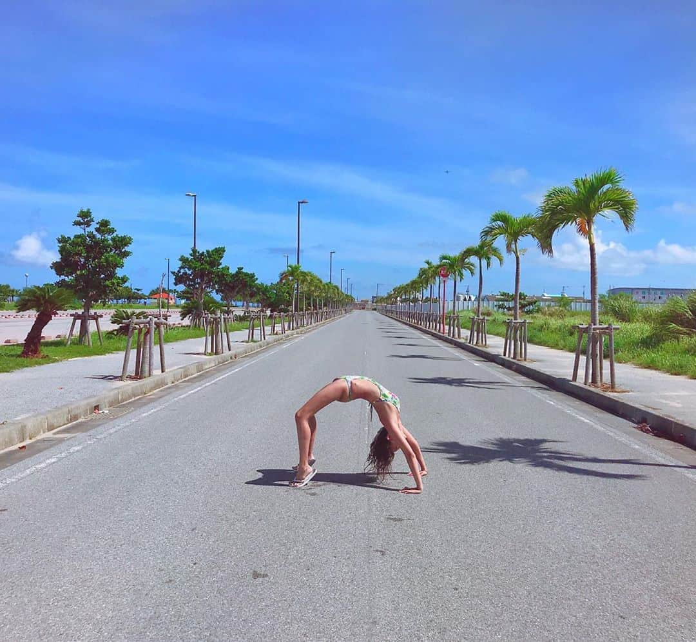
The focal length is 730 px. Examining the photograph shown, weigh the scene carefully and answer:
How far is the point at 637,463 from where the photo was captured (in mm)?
7980

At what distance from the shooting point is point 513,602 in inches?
164

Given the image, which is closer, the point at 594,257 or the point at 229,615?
the point at 229,615

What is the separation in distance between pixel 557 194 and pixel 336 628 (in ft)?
43.4

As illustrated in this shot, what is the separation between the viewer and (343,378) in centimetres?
642

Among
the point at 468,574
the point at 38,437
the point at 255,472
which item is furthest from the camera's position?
the point at 38,437

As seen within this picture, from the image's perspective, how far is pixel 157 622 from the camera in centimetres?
385

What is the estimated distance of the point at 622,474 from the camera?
24.1ft

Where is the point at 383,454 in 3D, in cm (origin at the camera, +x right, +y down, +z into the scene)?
(32, 119, 654)

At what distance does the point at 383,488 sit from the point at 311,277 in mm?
60345

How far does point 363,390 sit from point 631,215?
10.8 meters

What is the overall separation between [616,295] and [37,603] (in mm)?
44444

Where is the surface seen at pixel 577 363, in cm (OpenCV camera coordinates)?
(467, 86, 1495)

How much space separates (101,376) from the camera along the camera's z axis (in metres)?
14.9

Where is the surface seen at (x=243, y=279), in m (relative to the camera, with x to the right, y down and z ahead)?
(-7.15, -2.85, 50.31)

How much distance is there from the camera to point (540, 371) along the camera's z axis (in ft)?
57.8

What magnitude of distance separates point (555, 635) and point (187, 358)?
59.4 feet

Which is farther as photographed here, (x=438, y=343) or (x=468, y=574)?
(x=438, y=343)

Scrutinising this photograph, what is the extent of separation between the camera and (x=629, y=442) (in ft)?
30.3

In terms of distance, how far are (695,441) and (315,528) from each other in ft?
19.3

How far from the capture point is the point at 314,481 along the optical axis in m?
6.81

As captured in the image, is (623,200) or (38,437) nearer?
(38,437)

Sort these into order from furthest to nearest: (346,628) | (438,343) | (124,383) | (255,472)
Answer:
(438,343)
(124,383)
(255,472)
(346,628)
